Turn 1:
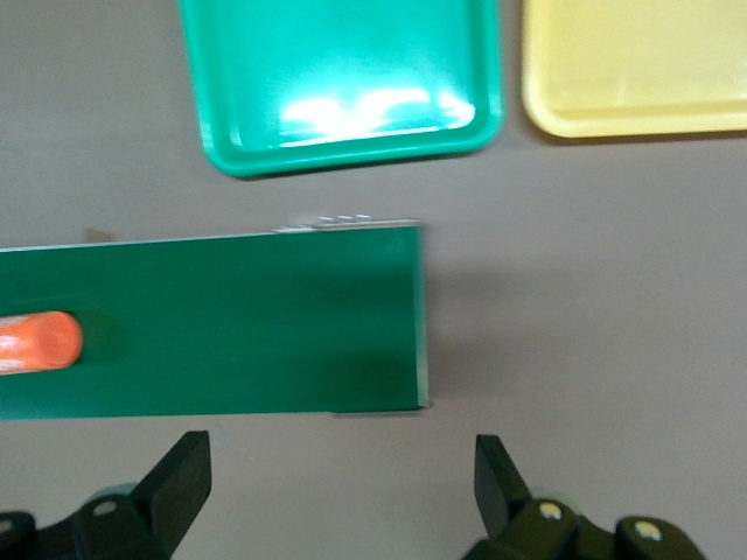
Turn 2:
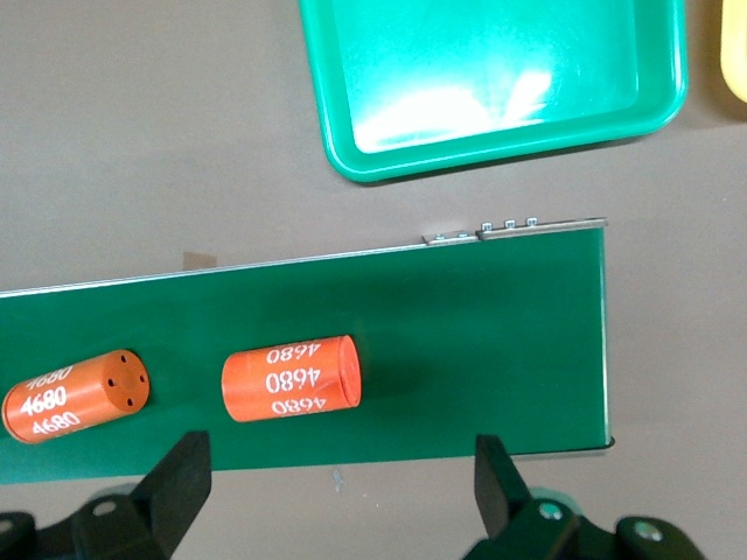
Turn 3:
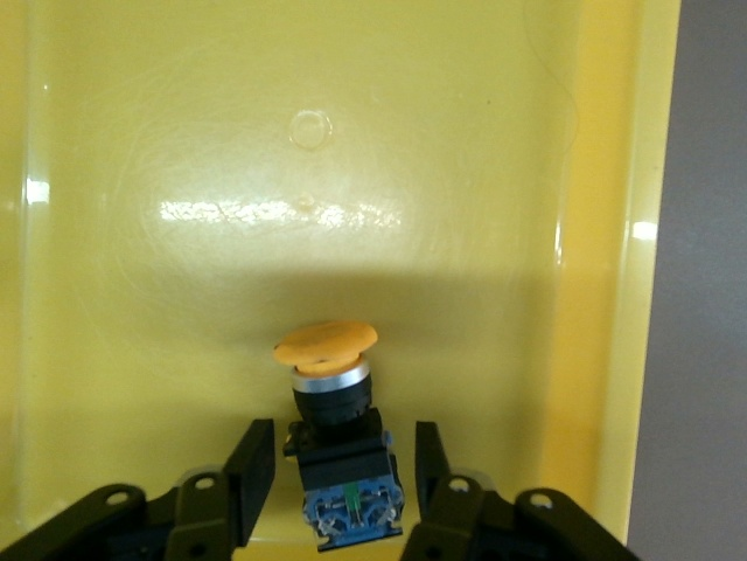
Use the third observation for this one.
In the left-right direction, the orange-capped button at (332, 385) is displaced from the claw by 0.2 in to the left.
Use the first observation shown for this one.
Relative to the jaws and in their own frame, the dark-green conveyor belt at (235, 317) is 4.0 in to the left, 0.3 in up and 8.0 in forward.
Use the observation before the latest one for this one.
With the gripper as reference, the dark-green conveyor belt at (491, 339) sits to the right.
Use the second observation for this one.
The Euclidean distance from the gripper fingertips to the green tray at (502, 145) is 9.7 in.
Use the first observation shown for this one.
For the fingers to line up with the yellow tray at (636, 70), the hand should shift 9.1 in to the right.
